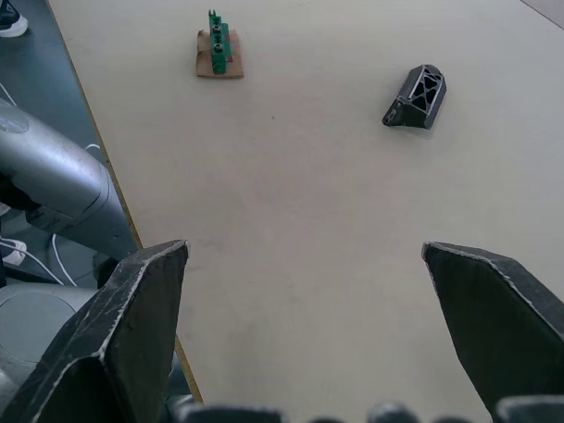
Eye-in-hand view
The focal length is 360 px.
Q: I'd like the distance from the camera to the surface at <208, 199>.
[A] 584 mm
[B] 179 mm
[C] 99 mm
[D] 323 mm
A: [B] 179 mm
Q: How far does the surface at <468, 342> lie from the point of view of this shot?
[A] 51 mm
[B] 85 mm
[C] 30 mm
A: [B] 85 mm
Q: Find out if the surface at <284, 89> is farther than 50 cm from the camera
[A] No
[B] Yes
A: [A] No
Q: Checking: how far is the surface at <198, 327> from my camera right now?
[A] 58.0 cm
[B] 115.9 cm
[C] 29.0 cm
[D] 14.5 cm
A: [D] 14.5 cm
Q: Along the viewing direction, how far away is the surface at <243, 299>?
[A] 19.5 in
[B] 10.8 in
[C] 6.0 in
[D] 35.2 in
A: [C] 6.0 in
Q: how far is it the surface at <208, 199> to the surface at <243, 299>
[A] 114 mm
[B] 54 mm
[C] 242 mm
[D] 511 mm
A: [B] 54 mm
